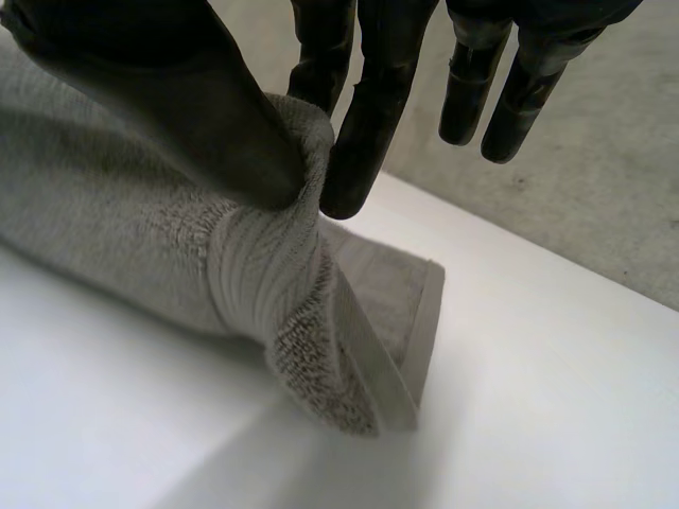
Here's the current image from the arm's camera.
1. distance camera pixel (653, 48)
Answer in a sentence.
Seen from the camera, pixel (653, 48) lies at a depth of 0.517 m.
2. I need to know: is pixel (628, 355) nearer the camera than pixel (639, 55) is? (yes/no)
Yes
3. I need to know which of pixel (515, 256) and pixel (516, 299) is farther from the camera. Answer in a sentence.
In terms of distance to the camera, between pixel (515, 256) and pixel (516, 299) the larger belongs to pixel (515, 256).
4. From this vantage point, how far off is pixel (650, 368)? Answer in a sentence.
Pixel (650, 368) has a depth from the camera of 0.437 m.
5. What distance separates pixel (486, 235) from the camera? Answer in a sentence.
From the lens, pixel (486, 235) is about 0.615 m away.
